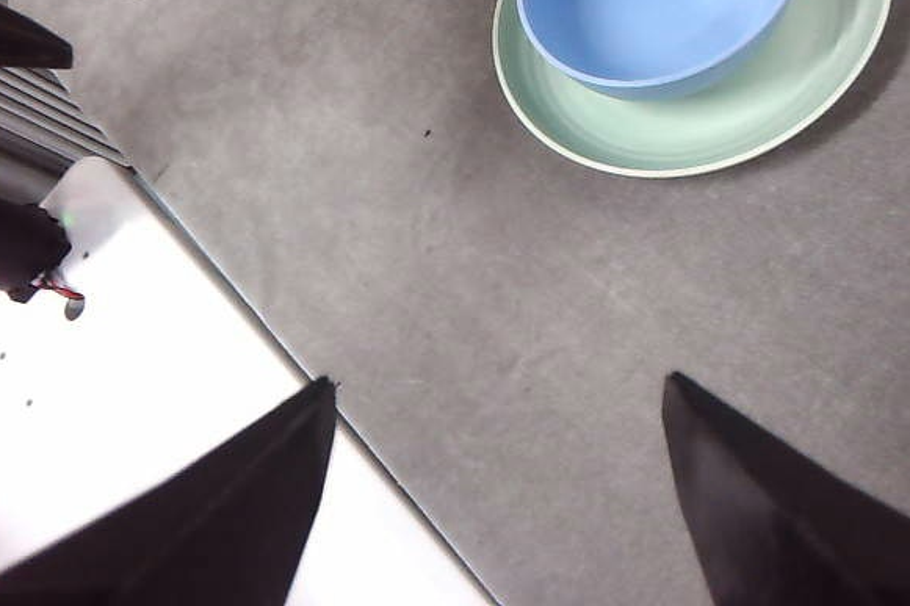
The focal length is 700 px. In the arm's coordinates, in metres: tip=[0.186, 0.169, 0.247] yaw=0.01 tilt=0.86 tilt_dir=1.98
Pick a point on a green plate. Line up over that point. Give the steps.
Green plate: at (830, 27)
Spot straight below the gripper: (701, 481)
Offset right in the image: about 0.085 m
Offset up in the image: about 0.209 m
Image right, in the arm's axes = (cos(yaw), sin(yaw)) = (cos(0.01), sin(0.01)) = (1.000, 0.010)
Image up, in the arm's axes = (-sin(yaw), cos(yaw)) = (-0.010, 1.000)
Move = offset right * image right + offset up * image up = 0.085 * (1.000, 0.010) + 0.209 * (-0.010, 1.000) = (0.083, 0.210) m
Target = tip + move = (0.186, 0.169) + (0.083, 0.210) = (0.269, 0.379) m
Distance to move = sqrt(0.083^2 + 0.210^2) = 0.226 m
Lined up already (within 0.02 m)? 0.226 >= 0.02, so no
